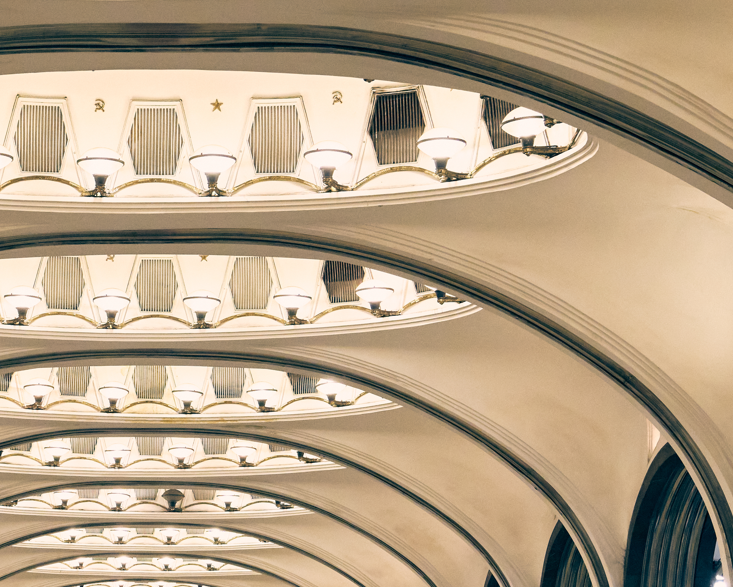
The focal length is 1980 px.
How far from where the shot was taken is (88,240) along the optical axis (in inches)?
639

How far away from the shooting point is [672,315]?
16.8 metres

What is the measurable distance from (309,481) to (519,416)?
743 centimetres

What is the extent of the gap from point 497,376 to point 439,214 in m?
5.12

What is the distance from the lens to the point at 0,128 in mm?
15705

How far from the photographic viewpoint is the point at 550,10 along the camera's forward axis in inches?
446

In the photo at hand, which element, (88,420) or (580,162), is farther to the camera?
(88,420)

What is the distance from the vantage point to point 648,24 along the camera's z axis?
11.5m

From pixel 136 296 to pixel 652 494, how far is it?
555cm

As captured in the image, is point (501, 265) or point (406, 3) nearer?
point (406, 3)

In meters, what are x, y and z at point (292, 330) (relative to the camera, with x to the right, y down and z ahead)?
(-0.75, 0.37, 20.03)

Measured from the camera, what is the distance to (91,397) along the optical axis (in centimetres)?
2430

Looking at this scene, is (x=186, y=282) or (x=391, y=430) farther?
(x=391, y=430)

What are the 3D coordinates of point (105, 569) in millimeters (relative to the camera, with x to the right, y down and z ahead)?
(-5154, 5449, 38881)

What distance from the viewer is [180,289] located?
20.4 meters

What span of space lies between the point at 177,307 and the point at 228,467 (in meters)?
7.62

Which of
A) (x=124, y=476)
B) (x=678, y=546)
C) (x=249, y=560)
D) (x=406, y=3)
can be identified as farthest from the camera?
(x=249, y=560)

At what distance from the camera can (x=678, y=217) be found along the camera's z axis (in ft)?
51.8

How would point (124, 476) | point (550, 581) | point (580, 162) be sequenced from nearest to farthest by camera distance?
point (580, 162)
point (550, 581)
point (124, 476)

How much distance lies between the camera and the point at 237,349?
67.4 ft

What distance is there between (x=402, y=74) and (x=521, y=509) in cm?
1288

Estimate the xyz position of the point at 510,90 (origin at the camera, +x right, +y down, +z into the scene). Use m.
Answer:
(0.83, -1.18, 11.75)

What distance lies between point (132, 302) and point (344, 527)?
12194 millimetres
